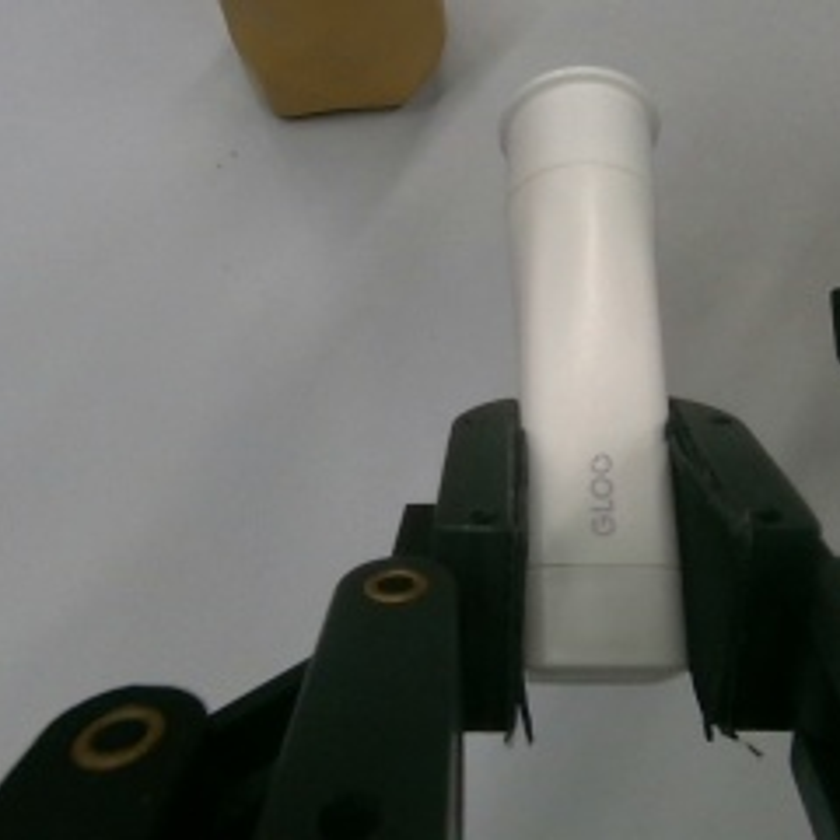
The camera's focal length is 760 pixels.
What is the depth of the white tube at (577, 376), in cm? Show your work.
Actual span ~ 1.6 cm
Edges: (523, 380), (663, 371)
Apparent span = sqrt((663 - 523)**2 + (380 - 371)**2) = 140 px
Distance = focal length * actual span / apparent span = 760 * 1.6 / 140 = 8.7 cm
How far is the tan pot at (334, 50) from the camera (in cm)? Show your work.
Actual span ~ 5.9 cm
Edges: (243, 59), (439, 59)
Apparent span = 439 - 243 = 196 px
Distance = focal length * actual span / apparent span = 760 * 5.9 / 196 = 22.9 cm
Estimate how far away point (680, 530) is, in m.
0.083
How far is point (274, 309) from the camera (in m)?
0.222
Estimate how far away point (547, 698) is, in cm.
18.7
